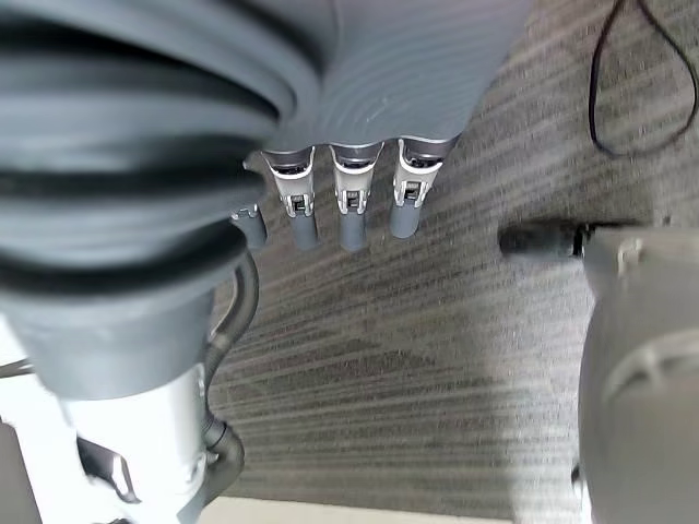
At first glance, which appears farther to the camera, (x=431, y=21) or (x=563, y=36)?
(x=563, y=36)

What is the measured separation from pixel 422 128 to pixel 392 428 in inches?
27.50

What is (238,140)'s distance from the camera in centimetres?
6.3

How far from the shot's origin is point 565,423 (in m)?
0.543

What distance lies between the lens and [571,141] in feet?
1.559

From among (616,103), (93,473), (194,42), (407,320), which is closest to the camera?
(194,42)

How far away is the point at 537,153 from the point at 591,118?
2.80 inches

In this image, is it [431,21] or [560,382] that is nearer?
[431,21]

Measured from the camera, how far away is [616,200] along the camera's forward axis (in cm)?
46.4

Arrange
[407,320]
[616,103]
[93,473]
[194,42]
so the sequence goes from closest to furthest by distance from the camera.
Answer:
[194,42], [93,473], [616,103], [407,320]

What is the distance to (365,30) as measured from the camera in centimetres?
6.5

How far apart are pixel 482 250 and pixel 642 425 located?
1.424 ft

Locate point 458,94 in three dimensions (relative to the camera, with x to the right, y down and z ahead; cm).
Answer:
(3.4, -5.0, 9.3)

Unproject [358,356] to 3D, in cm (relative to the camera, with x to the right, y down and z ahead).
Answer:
(5.4, 15.8, 71.5)

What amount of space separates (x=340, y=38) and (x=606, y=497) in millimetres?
205

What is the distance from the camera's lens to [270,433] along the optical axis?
89.5 centimetres

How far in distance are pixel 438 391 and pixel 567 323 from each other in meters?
0.242

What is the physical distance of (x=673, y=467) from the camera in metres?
0.130

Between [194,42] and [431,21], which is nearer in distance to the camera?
[194,42]

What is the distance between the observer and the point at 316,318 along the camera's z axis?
75.3 centimetres

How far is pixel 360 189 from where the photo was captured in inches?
6.75

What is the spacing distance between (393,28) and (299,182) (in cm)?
9.4

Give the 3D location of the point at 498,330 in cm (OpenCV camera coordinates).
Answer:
(27.2, 8.2, 56.7)
